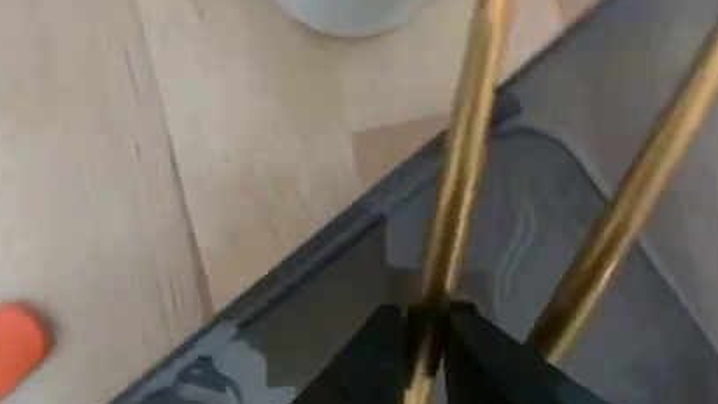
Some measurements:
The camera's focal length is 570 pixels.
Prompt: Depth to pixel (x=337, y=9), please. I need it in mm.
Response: 138 millimetres from the camera.

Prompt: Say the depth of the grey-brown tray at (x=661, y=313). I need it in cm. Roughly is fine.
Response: Estimated at 16 centimetres.

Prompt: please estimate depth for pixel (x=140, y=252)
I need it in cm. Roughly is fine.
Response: Its depth is about 15 centimetres.

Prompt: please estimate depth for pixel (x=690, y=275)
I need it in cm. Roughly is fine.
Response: The camera is 16 centimetres from pixel (x=690, y=275).

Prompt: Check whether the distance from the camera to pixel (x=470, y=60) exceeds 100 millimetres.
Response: Yes.

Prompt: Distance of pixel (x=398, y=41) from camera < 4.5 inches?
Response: No.

